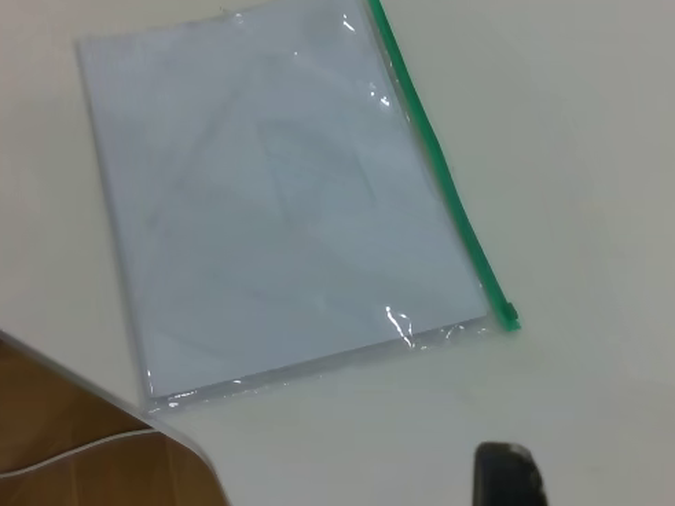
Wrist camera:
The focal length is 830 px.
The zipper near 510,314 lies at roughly 52.8 cm from the camera.
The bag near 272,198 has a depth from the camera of 56.6 cm.
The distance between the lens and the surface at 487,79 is 63.9 cm.
